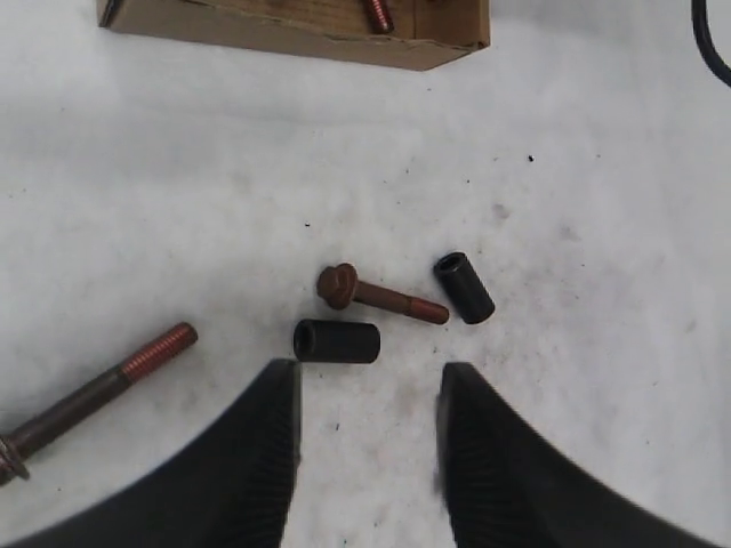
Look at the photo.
checking depth order, the longer bolt at (97, 394) or the black sleeve at (336, 341) nearer the camera? In the comparison between the longer bolt at (97, 394) and the black sleeve at (336, 341), the closer to the camera is the longer bolt.
In this picture, how far from the camera is the spot at (237, 106)? Roughly is fine. Seen from the camera, the spot at (237, 106) lies at a depth of 227 mm.
So is the cardboard box at (286, 34) further from the camera than 470 mm, would you say? Reply YES or NO. NO
Tell me whether the spot at (548, 436) is closer to the camera than the short copper-coloured bolt at (383, 295). Reply YES or NO. NO
Less than 220 mm between the lens and the white worktop at (594, 183)? Reply YES or NO. NO
Camera-to-spot at (478, 352) range? Roughly is fine. Looking through the camera, the spot at (478, 352) is about 298 mm away.
